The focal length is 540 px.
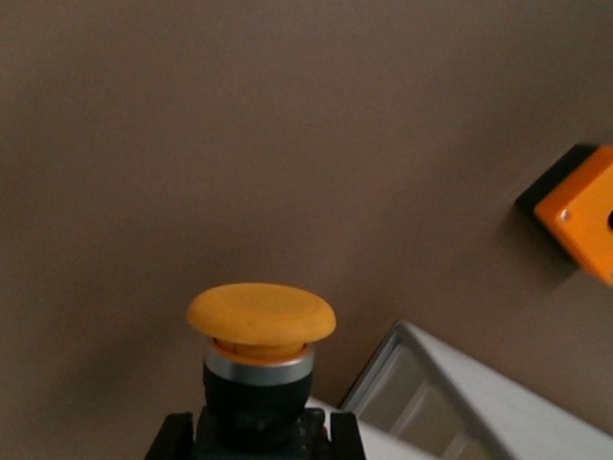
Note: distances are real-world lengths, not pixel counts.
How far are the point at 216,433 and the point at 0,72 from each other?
0.357m

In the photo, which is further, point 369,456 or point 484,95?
point 484,95

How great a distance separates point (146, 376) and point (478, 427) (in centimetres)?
28.0

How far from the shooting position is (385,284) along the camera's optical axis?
455 millimetres

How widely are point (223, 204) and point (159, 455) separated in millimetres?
305

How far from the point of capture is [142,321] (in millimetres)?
441

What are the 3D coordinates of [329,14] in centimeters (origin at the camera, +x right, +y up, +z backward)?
(1.7, 15.9, -39.8)

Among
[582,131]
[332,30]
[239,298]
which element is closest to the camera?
[239,298]

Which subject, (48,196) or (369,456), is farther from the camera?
(48,196)

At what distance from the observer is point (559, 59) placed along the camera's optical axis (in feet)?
1.391

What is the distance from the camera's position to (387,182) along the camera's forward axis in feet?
1.424

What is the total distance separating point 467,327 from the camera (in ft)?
1.551

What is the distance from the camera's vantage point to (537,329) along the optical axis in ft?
1.577

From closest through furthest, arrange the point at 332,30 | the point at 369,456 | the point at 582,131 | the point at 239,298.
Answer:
the point at 239,298
the point at 369,456
the point at 332,30
the point at 582,131

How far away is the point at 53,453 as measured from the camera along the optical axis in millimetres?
463

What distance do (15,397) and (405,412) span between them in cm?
32.8

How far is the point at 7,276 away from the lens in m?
0.421

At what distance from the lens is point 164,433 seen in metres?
0.142

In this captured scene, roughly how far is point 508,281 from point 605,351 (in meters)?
0.126

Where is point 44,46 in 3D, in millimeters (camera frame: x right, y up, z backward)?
(-189, 133, -383)

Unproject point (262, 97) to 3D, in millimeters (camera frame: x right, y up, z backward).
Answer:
(-34, 101, -408)

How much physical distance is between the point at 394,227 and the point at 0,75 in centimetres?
32.2

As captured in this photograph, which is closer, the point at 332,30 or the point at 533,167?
the point at 332,30
